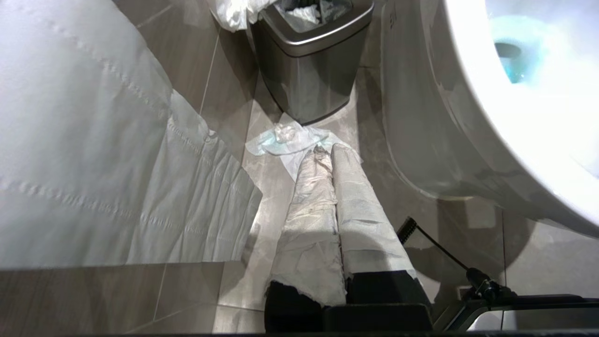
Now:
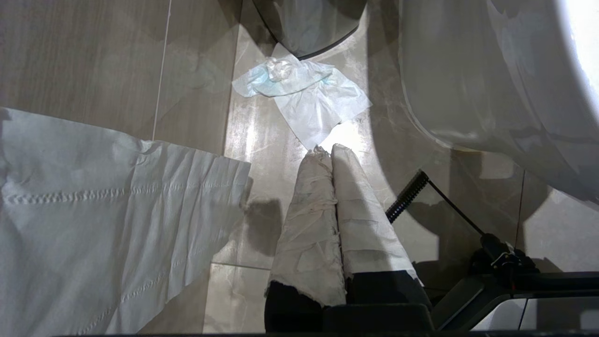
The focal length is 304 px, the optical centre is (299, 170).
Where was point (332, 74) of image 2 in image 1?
[329, 137]
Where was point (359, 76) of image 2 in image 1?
[351, 138]
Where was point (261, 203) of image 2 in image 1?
[266, 247]
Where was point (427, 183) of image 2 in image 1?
[416, 228]
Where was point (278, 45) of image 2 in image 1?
[284, 114]
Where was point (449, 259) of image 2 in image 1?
[443, 302]
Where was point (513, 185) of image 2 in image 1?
[495, 230]
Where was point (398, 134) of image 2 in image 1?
[386, 185]
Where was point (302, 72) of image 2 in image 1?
[303, 135]
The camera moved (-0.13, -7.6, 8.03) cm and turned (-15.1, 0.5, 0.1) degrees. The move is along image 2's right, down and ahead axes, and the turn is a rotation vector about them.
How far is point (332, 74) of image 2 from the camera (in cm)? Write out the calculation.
Match in image 1: (329, 137)
Lens distortion: small
With the camera's turn undone = (329, 137) rotated by (15.1, -0.5, -0.1) degrees = (328, 52)
Disparity in y = 52 - 74 = -22 px
Pixels from centre = 52 - 170 = -118 px
Depth = (focal length * move down - pixels from centre * move ahead) / disparity = (304 * (-7.6) - (-118) * 8.03) / (-22) = (-2310.4 - (-947.54)) / (-22) = -1362.86 / (-22) = 61.9 cm
